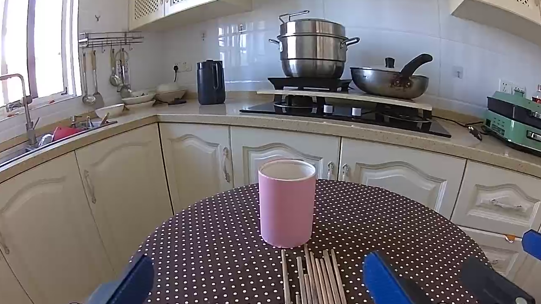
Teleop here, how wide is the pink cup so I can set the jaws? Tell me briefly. 3.0 inches
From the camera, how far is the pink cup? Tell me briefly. Approximately 13.0 inches.
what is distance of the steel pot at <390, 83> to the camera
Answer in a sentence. It's about 28.9 inches away.
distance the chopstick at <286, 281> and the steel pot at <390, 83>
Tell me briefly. ~29.5 inches
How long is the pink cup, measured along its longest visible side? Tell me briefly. Roughly 5.3 inches at its longest.
